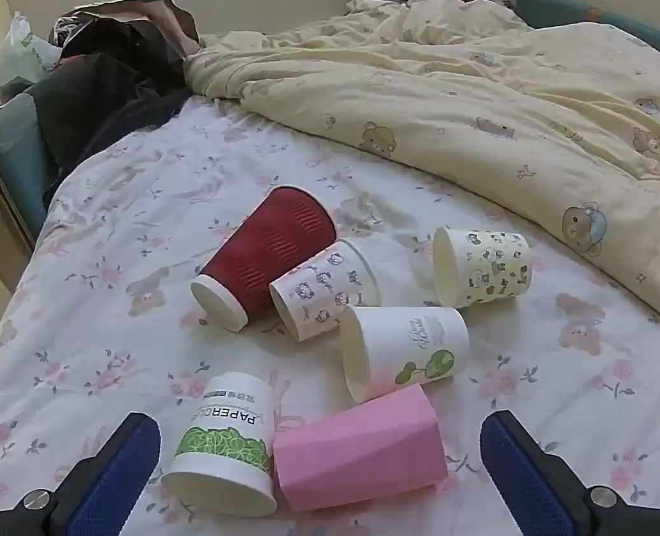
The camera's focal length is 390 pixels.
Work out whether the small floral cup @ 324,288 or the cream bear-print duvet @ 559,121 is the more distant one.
the cream bear-print duvet

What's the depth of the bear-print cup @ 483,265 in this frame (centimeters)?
approximately 28.2 cm

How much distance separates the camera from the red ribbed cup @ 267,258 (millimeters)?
approximately 331 mm

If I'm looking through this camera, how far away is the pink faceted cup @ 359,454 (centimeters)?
approximately 19.7 cm

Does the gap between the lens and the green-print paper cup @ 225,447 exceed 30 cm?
no

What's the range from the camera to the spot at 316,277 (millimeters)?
approximately 299 mm

